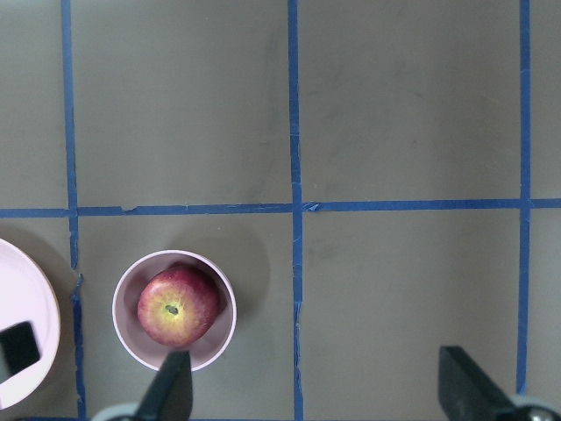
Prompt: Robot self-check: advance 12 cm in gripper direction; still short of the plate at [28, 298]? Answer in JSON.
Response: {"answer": true}

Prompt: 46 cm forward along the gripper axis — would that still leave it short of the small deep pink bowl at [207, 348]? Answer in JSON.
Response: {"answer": false}

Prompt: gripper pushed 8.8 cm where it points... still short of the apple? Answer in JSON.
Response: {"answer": true}

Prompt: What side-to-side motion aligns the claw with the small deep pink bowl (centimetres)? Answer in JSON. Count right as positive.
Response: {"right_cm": -8.9}

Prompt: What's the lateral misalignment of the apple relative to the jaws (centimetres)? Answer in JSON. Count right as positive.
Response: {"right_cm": -10.9}

